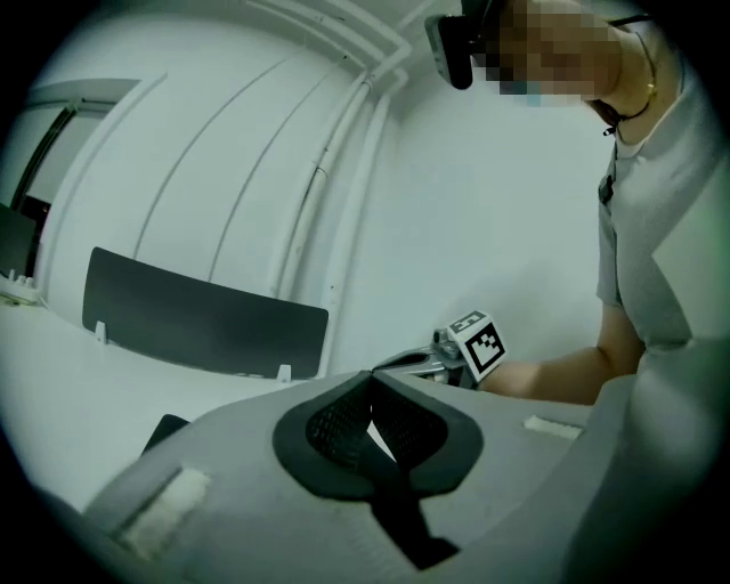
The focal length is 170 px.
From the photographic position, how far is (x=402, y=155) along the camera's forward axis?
1.094 m

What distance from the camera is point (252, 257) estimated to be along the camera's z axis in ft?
1.846

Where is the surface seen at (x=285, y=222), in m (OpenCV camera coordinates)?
(-0.298, -0.240, 0.563)

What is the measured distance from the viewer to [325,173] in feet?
2.257

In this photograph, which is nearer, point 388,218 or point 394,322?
point 394,322

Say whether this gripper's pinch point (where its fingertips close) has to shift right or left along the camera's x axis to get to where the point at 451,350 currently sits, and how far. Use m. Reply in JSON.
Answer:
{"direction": "right", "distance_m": 0.108}

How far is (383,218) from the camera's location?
39.81 inches

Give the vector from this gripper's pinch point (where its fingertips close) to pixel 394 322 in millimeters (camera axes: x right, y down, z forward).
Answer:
(114, 103, 679)

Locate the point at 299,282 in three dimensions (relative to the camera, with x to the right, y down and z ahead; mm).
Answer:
(-285, -28, 682)

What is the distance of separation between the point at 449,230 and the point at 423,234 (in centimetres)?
13.5

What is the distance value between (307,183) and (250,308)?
533mm

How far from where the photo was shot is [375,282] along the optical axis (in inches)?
37.13

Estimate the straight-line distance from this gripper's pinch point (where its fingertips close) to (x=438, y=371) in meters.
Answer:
0.137

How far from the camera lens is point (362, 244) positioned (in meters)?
0.913

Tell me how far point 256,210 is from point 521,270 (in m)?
0.995

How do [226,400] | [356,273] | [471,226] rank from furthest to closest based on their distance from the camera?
[356,273]
[471,226]
[226,400]

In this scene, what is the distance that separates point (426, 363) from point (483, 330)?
9.1 centimetres

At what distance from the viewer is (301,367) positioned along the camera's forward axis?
52.2 centimetres

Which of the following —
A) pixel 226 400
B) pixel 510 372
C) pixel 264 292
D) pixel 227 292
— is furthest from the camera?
pixel 264 292

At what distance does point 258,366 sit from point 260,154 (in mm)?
833

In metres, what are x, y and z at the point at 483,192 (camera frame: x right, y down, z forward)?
(0.514, -0.434, 0.621)

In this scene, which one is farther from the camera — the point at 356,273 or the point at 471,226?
the point at 356,273

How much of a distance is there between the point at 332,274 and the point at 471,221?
2.061 feet

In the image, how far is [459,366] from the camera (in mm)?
194

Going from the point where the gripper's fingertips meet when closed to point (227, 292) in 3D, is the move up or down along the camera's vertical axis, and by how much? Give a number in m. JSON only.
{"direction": "up", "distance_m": 0.043}

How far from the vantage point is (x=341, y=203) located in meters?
0.811

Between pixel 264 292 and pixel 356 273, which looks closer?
pixel 264 292
